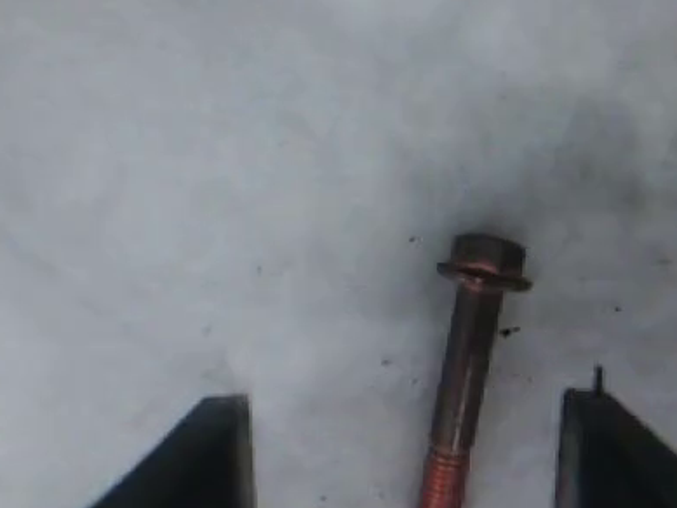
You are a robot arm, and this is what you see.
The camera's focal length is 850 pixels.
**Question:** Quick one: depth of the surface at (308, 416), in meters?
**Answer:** Somewhere near 0.191m.

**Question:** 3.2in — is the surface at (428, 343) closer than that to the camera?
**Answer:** No

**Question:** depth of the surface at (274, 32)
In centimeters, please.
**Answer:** It's 18.6cm away.

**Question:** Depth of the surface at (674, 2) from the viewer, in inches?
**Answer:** Close to 7.3in.

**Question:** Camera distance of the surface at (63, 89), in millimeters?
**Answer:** 187mm or so.

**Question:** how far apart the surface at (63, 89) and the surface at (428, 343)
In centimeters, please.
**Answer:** Looks like 9.7cm.

